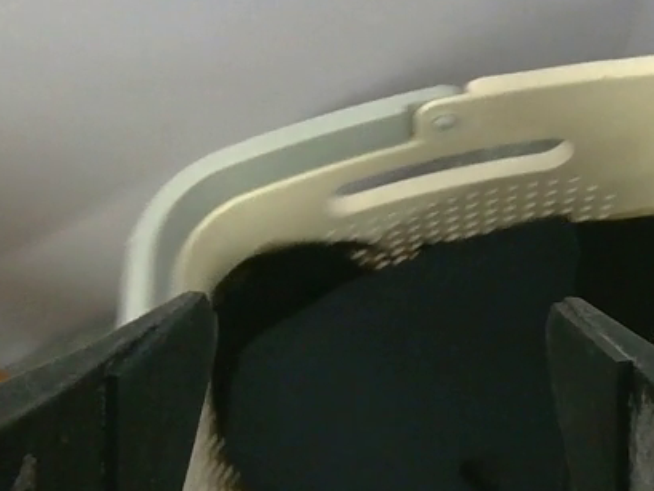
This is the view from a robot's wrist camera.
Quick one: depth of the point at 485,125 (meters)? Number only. 0.291
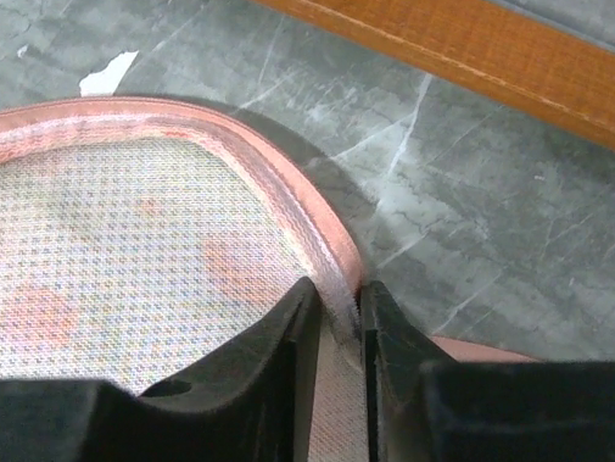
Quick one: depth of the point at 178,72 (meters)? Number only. 0.157
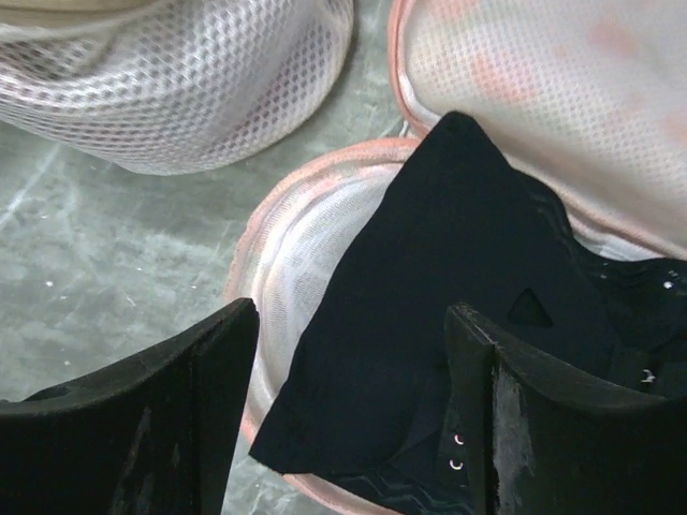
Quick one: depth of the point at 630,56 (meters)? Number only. 0.195
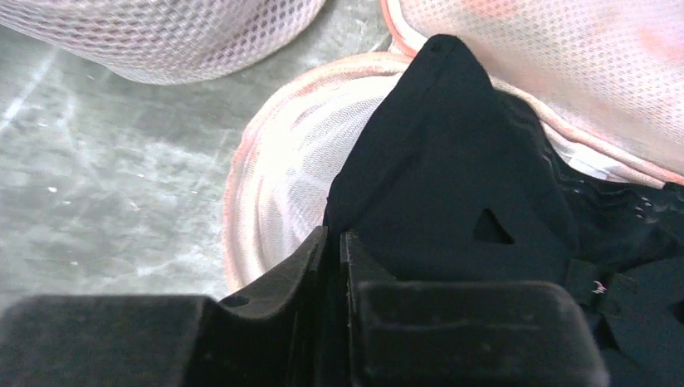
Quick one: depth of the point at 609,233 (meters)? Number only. 0.171
